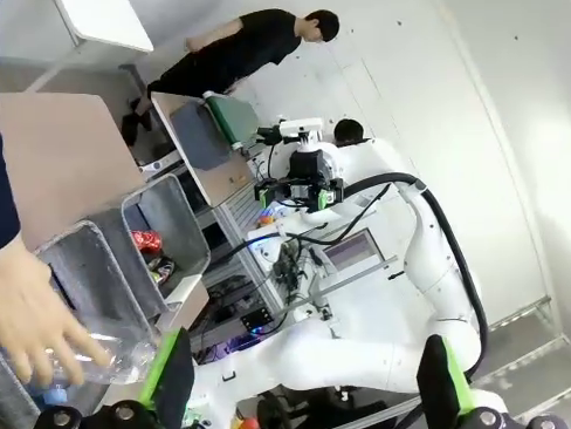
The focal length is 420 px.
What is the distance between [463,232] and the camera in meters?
3.301

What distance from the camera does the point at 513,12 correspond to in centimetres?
218.9

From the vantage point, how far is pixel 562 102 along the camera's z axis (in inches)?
84.23

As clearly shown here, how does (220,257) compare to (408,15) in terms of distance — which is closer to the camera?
(220,257)

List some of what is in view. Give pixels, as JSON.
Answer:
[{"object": "CAN basket", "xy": [167, 229]}]

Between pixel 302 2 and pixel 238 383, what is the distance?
2.960m

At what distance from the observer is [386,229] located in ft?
10.904

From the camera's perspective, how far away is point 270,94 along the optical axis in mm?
3234

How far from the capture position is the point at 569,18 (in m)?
1.715

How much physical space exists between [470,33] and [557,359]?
263.0cm

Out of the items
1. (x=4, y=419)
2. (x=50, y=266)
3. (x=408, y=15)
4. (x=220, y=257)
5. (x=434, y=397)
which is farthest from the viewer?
(x=408, y=15)

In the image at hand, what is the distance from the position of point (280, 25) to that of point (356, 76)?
3.184 feet

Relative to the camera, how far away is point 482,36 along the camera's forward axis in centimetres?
269.3

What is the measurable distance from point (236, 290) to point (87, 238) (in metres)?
1.663

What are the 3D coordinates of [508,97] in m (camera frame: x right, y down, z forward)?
(1.635, -0.875, 2.753)

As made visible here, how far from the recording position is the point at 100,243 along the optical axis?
0.597 m

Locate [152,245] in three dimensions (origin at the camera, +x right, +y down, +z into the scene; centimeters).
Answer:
(-26.9, 6.1, 83.1)
